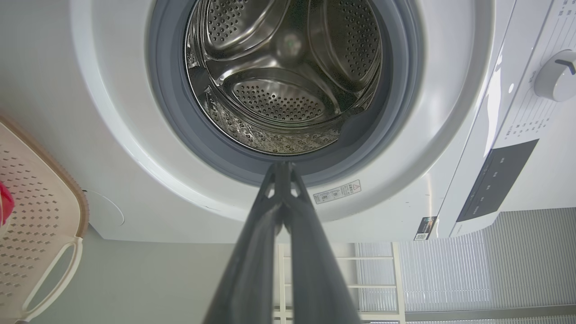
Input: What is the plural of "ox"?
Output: Oxen
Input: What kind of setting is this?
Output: A home laundry area
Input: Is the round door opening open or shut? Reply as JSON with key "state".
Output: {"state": "open"}
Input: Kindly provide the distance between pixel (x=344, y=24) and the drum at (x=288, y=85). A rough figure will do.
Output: Approx. 218 mm.
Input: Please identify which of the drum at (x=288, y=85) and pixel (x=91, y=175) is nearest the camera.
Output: Pixel (x=91, y=175).
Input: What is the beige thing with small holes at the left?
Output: It is a plastic laundry basket.
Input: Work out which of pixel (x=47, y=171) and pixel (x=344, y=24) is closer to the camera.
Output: Pixel (x=47, y=171).
